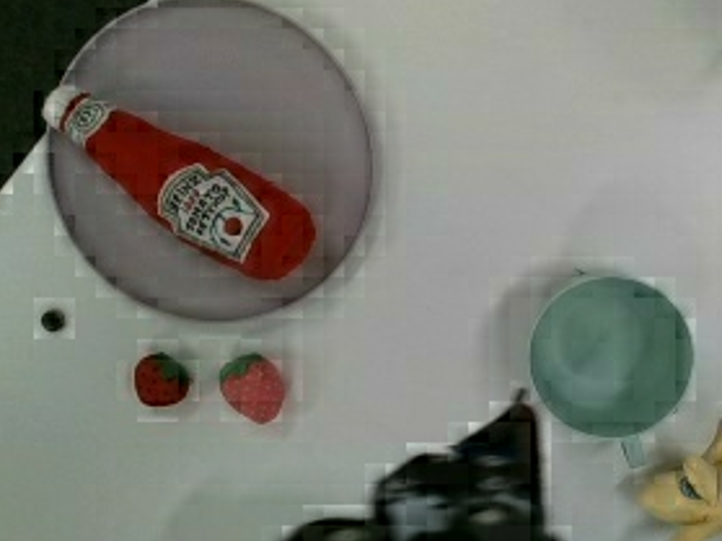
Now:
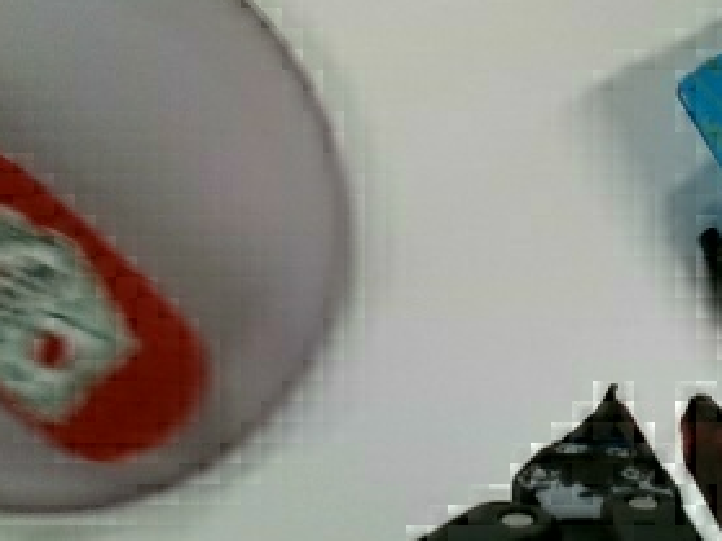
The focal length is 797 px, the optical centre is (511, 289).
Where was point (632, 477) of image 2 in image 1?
on the gripper
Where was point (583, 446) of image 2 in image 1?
on the gripper
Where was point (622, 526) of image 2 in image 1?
on the gripper
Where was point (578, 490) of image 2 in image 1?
on the gripper
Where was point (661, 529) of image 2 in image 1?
on the gripper
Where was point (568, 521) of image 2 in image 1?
on the gripper
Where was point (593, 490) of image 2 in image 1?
on the gripper
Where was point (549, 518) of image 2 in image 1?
on the gripper
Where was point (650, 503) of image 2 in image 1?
on the gripper
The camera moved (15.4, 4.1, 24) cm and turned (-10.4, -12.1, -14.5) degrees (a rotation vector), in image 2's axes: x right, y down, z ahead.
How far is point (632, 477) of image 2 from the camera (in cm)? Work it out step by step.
Match in image 1: it moves with the camera, so can't triangulate
Estimated depth ~ 12.6 cm
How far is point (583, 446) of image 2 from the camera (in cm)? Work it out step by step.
Match in image 1: it moves with the camera, so can't triangulate
Estimated depth ~ 14.0 cm
